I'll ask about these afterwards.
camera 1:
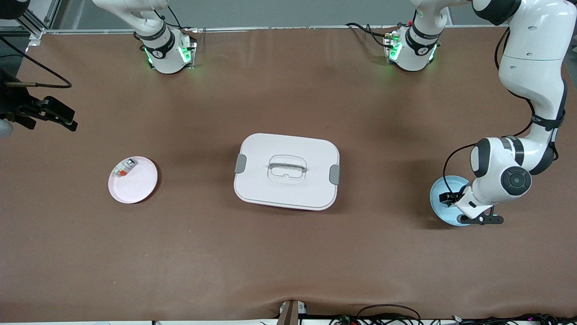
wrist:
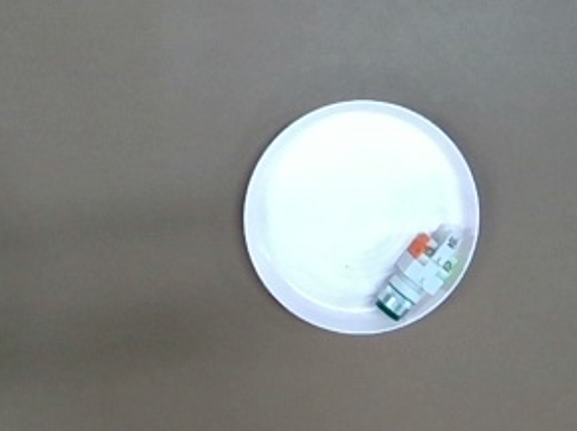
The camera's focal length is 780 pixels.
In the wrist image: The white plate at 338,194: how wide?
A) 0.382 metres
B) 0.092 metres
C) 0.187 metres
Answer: C)
